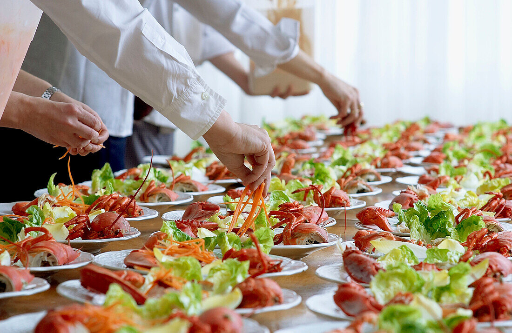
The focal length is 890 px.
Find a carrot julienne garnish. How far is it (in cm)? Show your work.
Location: (187, 249)
Edge pixels: (157, 244), (216, 256)
Span in the image = sqrt((216 - 157)**2 + (256 - 244)**2) = 60 px
Actual span ~ 7.4 cm
Depth = focal length * actual span / span in the image = 890 * 7.4 / 60 = 109.8 cm
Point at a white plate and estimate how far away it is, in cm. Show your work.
Location: (100, 298)
Edge pixels: (57, 290), (296, 304)
Span in the image = sqrt((296 - 57)**2 + (304 - 290)**2) = 239 px
Actual span ~ 26.3 cm
Depth = focal length * actual span / span in the image = 890 * 26.3 / 239 = 97.9 cm
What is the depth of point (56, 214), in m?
1.294
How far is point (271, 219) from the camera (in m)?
1.275
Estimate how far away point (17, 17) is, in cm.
118.9
